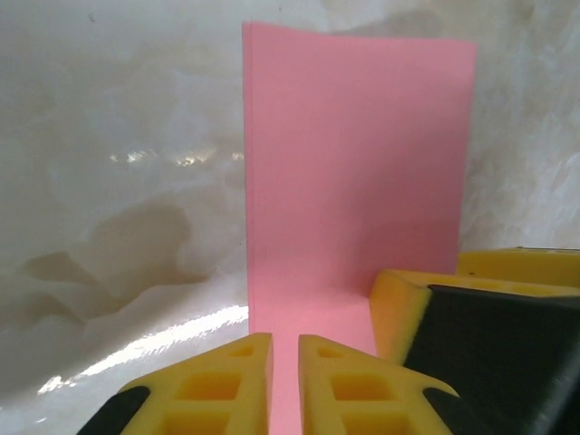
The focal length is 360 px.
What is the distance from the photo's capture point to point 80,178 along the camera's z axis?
8.4 cm

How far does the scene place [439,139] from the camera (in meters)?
0.157

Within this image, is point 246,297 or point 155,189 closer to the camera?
point 155,189

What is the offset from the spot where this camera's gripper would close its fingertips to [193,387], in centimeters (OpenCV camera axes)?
(-1.9, -0.1, -2.4)

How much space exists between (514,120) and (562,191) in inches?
3.66

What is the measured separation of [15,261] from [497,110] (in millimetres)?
207

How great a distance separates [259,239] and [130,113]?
5.2cm

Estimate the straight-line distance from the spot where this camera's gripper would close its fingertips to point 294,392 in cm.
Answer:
5.6

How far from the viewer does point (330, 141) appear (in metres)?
0.123

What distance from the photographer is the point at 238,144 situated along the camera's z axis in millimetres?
105

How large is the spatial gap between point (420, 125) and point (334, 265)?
69 millimetres

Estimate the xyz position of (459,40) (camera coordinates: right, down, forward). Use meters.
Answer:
(0.075, -0.078, 0.152)

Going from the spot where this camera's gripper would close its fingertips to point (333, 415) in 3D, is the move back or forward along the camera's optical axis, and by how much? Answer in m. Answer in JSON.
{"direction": "back", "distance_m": 0.038}

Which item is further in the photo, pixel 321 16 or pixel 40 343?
pixel 321 16

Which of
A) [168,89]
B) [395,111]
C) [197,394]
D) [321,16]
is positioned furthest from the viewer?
[395,111]

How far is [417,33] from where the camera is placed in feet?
0.450

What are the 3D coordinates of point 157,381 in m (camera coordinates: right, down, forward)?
(-0.024, 0.030, 0.066)

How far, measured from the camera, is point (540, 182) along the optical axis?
0.727ft

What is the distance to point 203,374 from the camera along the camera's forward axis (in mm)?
71

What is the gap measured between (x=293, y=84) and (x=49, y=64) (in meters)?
0.065

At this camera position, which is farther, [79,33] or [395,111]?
[395,111]

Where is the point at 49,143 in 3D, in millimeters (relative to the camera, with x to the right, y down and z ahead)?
(-53, -17, 80)

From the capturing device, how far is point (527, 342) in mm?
75

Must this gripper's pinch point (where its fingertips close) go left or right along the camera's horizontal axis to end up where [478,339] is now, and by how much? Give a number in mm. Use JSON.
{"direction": "right", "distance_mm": 44}

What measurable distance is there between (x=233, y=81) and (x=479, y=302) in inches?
3.38

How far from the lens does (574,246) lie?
10.84 inches

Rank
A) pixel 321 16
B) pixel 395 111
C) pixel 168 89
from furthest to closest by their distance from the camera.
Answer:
pixel 395 111 → pixel 321 16 → pixel 168 89
